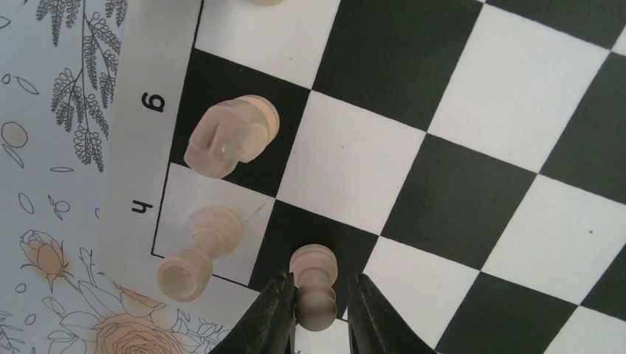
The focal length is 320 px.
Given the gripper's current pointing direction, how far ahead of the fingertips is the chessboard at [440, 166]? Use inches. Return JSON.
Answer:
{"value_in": 0.8}
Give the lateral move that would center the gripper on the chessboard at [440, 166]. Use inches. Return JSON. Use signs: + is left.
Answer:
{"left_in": -1.5}
